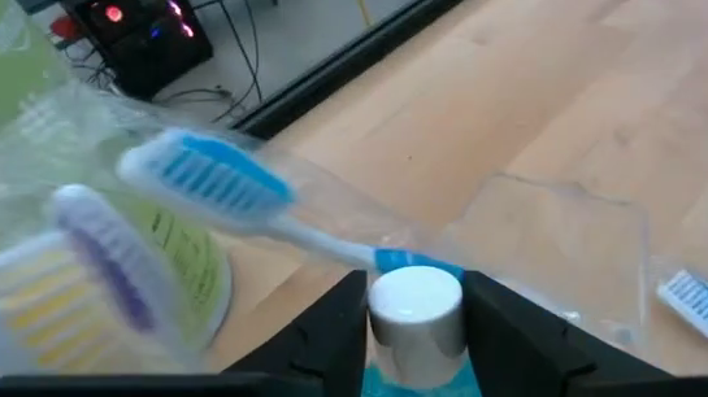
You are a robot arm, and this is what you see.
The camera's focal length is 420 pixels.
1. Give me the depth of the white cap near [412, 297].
9.7 centimeters
